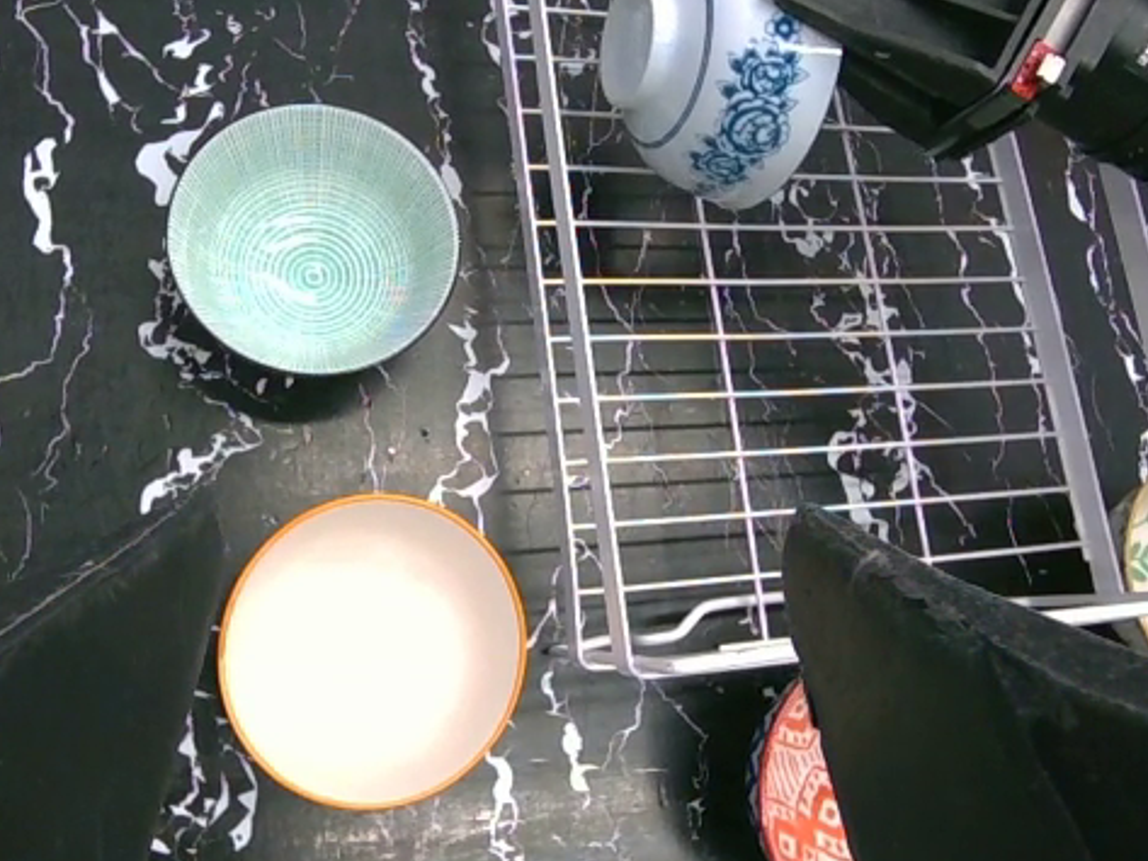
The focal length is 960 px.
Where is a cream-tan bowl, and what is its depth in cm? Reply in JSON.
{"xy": [372, 636], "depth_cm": 37.6}
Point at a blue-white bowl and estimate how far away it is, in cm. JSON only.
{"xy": [717, 81], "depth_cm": 33.2}
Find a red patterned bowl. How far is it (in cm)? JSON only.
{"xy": [799, 825], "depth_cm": 40.5}
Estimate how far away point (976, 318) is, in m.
0.508
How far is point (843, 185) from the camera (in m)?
0.507
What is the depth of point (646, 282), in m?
0.462
